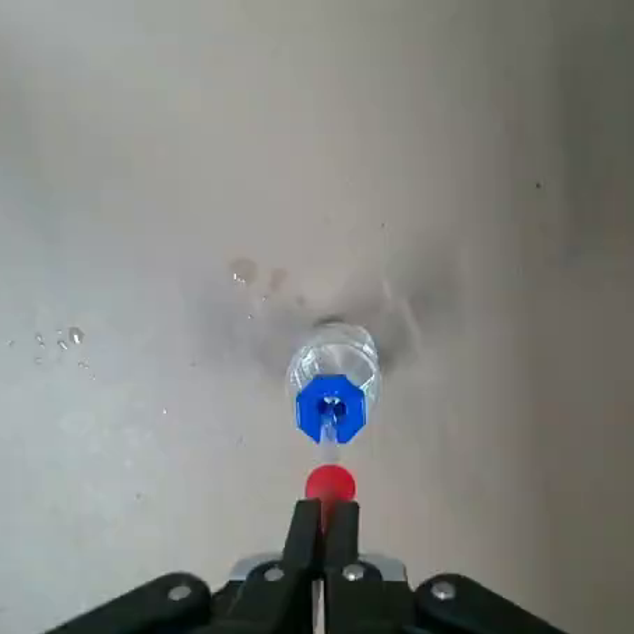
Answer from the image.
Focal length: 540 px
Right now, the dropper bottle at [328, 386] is 12 cm from the gripper tips.
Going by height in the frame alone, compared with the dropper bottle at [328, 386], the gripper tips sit lower.
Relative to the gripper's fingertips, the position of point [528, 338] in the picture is higher.
